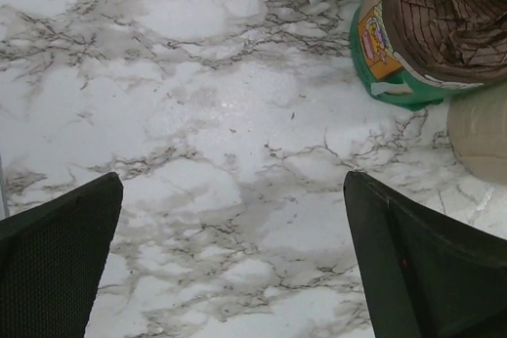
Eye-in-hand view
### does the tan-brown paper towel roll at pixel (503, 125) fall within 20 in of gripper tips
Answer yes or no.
yes

